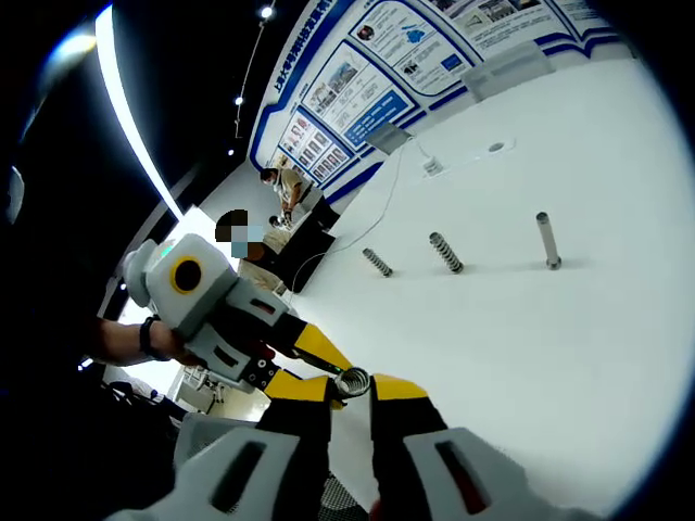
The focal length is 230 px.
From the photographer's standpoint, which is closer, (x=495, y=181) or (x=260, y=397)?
(x=495, y=181)

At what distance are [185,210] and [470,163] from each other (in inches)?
194.80

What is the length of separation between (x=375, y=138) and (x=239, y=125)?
3.02 meters

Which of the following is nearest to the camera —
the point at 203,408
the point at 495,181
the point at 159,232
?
the point at 495,181

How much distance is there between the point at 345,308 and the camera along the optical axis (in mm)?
396

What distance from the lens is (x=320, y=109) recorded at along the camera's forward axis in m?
2.35

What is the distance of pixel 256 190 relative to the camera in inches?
172.97

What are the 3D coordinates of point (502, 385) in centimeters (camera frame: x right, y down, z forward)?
(11.4, 8.9, 12.9)

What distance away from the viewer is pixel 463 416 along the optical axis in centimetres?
13.6

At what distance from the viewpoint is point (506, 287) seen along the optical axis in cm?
18.4

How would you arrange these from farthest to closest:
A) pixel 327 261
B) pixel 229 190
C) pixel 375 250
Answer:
1. pixel 229 190
2. pixel 327 261
3. pixel 375 250

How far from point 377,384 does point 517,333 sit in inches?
5.40

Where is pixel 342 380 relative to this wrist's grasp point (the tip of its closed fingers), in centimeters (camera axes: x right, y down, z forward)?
(-1.0, 0.6, 0.3)

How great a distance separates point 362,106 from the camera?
6.837 ft

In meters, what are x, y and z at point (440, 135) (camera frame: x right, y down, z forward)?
(0.332, -0.506, 0.708)

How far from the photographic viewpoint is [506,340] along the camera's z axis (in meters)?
0.15

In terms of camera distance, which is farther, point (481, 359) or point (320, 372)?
point (320, 372)

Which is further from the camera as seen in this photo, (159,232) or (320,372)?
(159,232)

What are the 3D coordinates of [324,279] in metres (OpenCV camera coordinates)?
(-0.072, 0.027, 0.581)

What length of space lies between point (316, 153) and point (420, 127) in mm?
1730

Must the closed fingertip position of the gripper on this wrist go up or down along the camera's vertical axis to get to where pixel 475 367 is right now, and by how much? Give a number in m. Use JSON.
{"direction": "down", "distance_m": 0.021}

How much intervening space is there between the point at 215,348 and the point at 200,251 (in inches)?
2.87

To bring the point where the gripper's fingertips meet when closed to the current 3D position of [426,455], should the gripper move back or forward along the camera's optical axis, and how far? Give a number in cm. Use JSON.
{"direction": "back", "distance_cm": 8.2}

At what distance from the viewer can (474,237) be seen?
0.869 ft

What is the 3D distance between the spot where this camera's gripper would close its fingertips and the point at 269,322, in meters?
0.07

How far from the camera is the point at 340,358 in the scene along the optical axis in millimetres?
136

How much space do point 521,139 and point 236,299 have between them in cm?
52.3
